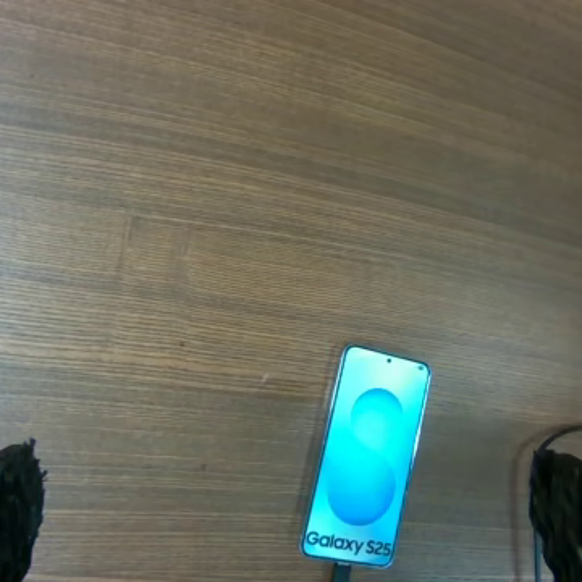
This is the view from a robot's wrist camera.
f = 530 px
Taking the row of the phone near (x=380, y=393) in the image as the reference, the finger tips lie below it.
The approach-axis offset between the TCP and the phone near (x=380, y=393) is 9.1 inches.
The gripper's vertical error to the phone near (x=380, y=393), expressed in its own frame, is 6.1 inches down.
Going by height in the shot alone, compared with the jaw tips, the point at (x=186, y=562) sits lower.
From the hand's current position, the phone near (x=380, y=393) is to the right.
